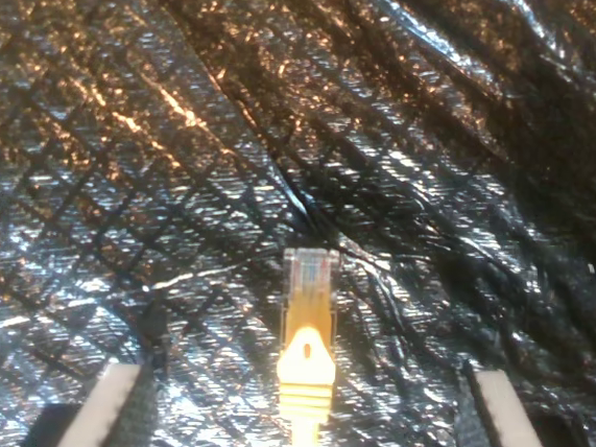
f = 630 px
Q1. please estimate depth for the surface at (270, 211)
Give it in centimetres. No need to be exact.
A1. It's 14 centimetres away.

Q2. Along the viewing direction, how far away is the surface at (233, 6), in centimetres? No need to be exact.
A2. Depth: 13 centimetres.

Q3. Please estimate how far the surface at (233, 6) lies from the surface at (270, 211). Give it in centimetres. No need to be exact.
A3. The distance is about 4 centimetres.

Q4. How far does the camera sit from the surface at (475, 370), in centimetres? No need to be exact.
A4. I'd say 16 centimetres.

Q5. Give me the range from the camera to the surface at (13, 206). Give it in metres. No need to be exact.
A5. It's 0.13 metres away.

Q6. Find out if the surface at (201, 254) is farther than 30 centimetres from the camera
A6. No.

